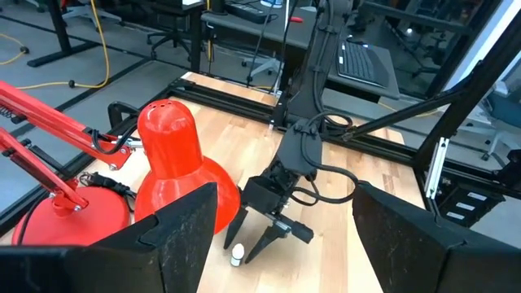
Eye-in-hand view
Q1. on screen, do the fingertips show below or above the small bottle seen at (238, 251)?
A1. above

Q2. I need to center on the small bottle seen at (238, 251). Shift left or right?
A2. left

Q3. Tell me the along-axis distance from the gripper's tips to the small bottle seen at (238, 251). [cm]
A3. 22.6

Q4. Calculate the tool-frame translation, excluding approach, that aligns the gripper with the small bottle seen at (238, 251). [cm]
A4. left: 4.9, down: 22.7

